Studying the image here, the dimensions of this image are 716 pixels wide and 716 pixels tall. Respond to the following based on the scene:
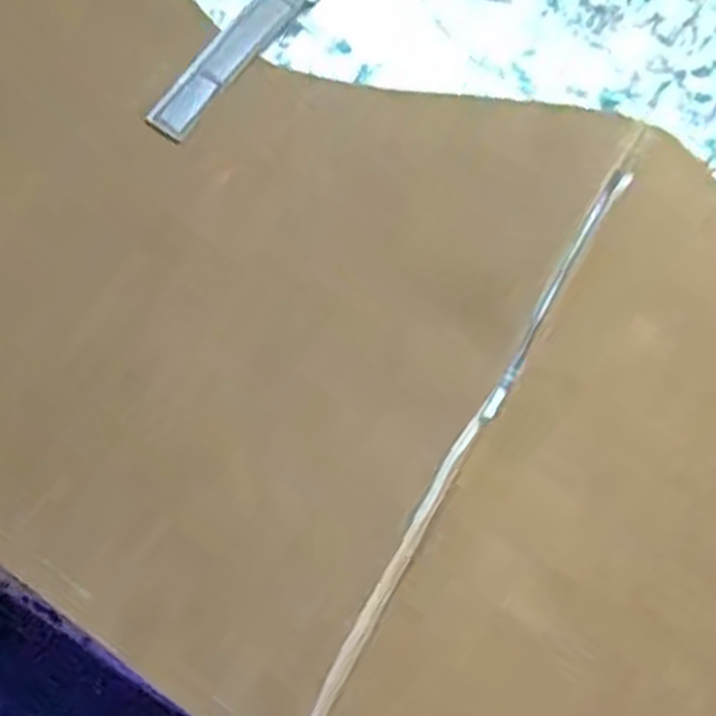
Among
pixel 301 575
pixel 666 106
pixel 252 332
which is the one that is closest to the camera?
pixel 301 575

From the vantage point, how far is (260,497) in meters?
0.372

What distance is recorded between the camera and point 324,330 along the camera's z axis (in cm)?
39.8

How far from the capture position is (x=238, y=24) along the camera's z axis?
45.6 centimetres

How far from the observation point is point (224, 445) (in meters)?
0.380

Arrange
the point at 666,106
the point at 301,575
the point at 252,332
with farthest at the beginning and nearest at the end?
the point at 666,106 > the point at 252,332 > the point at 301,575

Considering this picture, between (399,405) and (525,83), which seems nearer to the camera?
(399,405)

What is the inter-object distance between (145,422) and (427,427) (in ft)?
0.373

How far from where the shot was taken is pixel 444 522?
1.199 ft

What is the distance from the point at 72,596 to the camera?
1.173 ft

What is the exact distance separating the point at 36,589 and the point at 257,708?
3.87 inches

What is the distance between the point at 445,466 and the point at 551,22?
0.744 feet

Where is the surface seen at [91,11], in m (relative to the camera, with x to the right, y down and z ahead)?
(-0.122, -0.157, 0.443)

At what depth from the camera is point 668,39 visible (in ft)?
1.549

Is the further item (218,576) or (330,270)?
(330,270)

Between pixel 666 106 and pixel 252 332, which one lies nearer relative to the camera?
pixel 252 332

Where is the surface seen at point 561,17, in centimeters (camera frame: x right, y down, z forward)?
(9.4, -15.7, 47.2)

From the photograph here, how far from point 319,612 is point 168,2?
0.947 feet

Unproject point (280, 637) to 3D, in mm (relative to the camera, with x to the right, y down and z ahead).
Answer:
(-29, 106, 351)

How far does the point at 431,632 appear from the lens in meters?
0.353

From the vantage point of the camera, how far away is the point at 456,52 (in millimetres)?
463

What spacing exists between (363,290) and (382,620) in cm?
13.8

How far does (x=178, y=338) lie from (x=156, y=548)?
8.8cm
